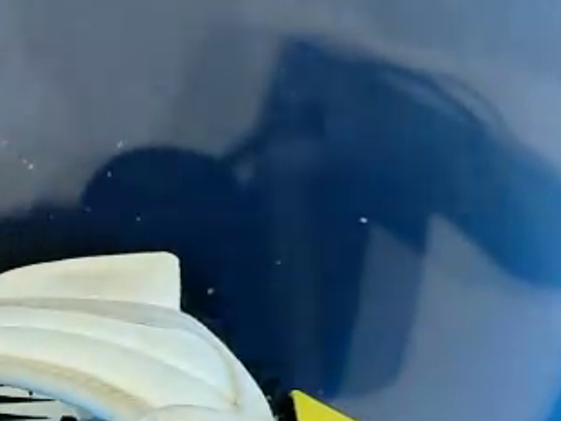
Is the surface at (410, 259) located more distant from the camera compared to the surface at (288, 259)?
Yes.
Is the surface at (274, 301) located more distant from the camera compared to the surface at (541, 246)?
No.
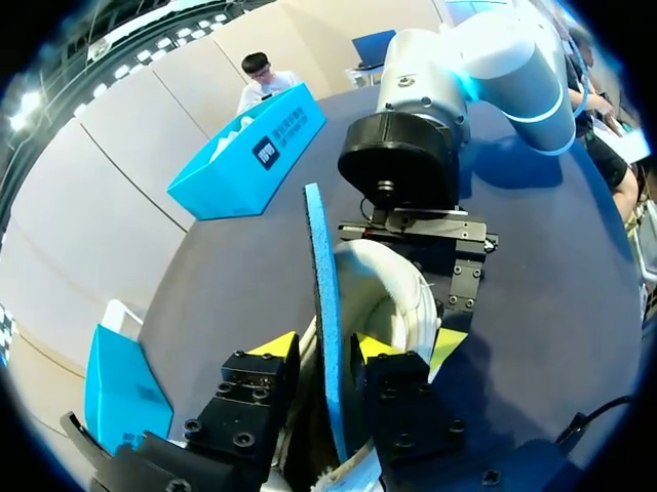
Is the surface at (336, 78) located more distant from the camera compared to the surface at (205, 167)?
Yes.
Is the surface at (371, 235) located more distant from the camera compared to the surface at (227, 301)?
No.
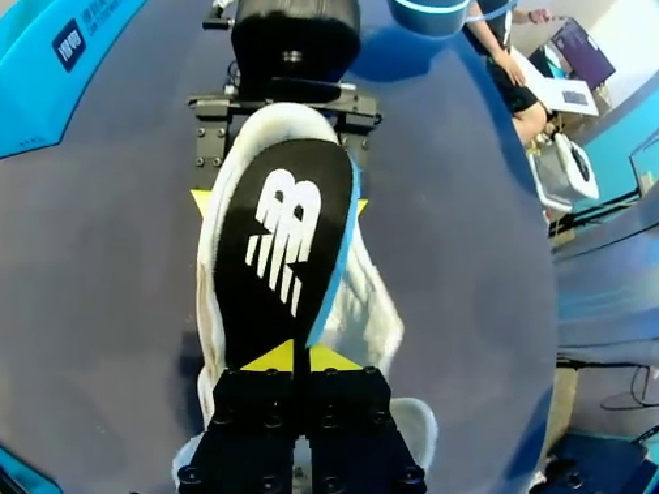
Is the insole at (286, 236) located more distant from the camera compared to the surface at (127, 196)?
No.
Is the surface at (368, 437) located more distant from the camera compared to the surface at (162, 409)?
No.
